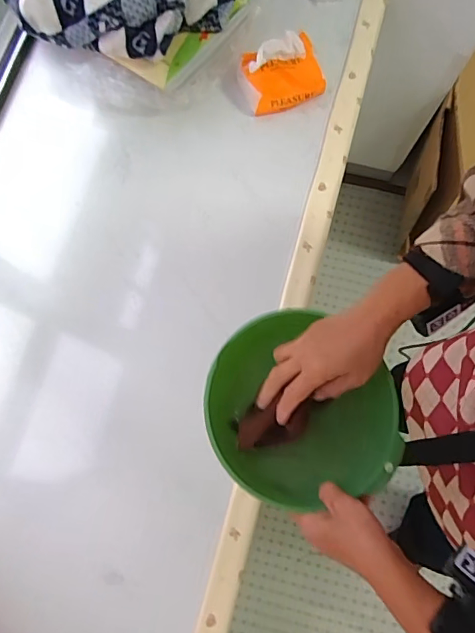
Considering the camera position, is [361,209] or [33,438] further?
[361,209]

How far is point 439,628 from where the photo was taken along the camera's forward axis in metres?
0.34

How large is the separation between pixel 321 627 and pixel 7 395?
0.90 metres

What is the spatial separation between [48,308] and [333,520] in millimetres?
460

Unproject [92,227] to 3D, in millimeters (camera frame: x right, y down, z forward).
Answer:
(-204, -127, 657)

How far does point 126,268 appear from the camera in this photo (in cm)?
65.9

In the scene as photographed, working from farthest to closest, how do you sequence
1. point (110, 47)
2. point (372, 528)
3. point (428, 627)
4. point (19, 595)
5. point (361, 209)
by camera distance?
point (361, 209) → point (110, 47) → point (19, 595) → point (372, 528) → point (428, 627)

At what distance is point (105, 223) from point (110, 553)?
1.421ft

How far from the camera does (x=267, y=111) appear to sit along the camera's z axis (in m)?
0.69

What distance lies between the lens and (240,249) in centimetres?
66.3

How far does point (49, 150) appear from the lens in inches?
25.77

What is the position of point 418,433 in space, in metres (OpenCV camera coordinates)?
(0.260, 0.167, 0.659)

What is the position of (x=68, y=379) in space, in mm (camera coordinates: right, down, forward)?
(-226, 84, 627)

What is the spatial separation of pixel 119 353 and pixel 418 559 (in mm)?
823

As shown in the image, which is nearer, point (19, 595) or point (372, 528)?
point (372, 528)

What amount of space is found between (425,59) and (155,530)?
3.014ft

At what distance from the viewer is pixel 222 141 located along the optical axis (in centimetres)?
67.4

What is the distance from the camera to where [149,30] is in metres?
0.62

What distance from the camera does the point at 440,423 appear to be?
23.70 inches

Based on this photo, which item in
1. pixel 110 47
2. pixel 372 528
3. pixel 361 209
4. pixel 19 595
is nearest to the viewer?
pixel 372 528

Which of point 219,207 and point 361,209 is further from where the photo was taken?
point 361,209

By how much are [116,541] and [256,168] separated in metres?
0.53

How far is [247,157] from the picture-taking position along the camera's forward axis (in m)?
0.67
